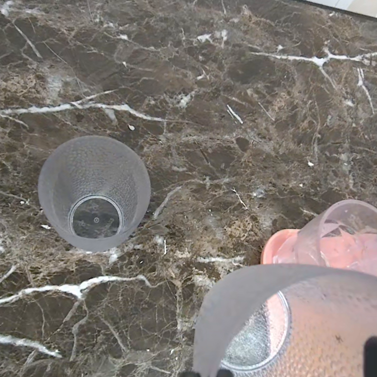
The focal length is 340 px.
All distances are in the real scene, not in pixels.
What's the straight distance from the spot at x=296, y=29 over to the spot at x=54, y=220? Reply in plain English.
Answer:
The distance is about 0.402 m.
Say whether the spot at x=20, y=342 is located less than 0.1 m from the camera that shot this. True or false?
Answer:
false
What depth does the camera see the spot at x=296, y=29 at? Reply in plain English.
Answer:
Looks like 0.460 m.
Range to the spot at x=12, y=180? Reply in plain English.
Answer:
Depth: 0.300 m.
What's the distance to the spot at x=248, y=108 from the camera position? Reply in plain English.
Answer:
I'd estimate 0.393 m.
